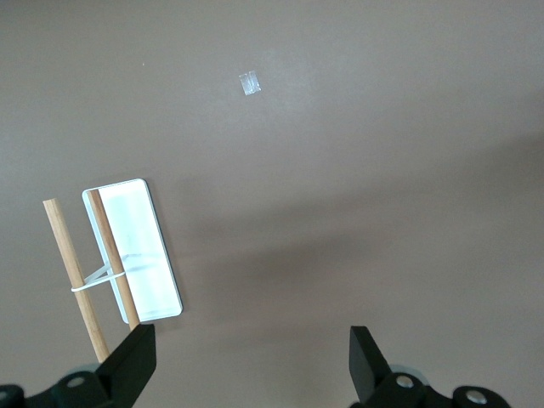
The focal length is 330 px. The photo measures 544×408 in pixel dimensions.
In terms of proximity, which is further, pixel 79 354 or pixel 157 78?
pixel 79 354

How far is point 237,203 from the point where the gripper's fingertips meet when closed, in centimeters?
36.6

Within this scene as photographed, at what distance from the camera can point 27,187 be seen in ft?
1.724

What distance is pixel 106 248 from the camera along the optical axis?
1.424ft

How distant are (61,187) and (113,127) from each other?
0.433ft

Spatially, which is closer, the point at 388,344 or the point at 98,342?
the point at 98,342

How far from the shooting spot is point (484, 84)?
47.5 cm

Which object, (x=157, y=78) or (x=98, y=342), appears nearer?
(x=98, y=342)

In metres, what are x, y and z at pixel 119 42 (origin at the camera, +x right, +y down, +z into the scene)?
(-0.228, -0.242, 0.478)

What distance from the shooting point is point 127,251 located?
539mm

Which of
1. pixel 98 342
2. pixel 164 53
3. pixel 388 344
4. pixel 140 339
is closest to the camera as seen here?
pixel 140 339

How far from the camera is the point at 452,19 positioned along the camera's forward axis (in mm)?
459

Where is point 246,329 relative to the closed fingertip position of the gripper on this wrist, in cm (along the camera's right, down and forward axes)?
(-3.9, 14.7, 40.1)

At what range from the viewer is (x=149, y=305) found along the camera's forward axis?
1.827 ft

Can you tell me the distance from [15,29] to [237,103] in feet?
1.114

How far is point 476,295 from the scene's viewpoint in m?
0.540

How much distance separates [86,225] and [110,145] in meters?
0.139

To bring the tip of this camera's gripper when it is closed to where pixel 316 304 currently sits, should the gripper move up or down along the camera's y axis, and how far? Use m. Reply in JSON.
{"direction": "down", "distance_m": 0.100}

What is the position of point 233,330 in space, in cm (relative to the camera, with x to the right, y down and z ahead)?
(-7.1, 21.1, 56.6)

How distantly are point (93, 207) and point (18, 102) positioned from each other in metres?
0.238

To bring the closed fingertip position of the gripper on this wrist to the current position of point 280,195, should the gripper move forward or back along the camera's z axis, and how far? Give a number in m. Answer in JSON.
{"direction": "forward", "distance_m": 0.353}

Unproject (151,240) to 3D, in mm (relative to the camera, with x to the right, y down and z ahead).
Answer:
(-199, 54, 533)

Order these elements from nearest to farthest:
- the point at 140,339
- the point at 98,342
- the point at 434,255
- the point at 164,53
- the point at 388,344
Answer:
1. the point at 140,339
2. the point at 98,342
3. the point at 164,53
4. the point at 434,255
5. the point at 388,344

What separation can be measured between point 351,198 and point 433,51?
24.1 centimetres

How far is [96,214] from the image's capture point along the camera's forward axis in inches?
16.75

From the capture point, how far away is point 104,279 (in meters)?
0.441

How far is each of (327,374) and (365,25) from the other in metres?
0.566
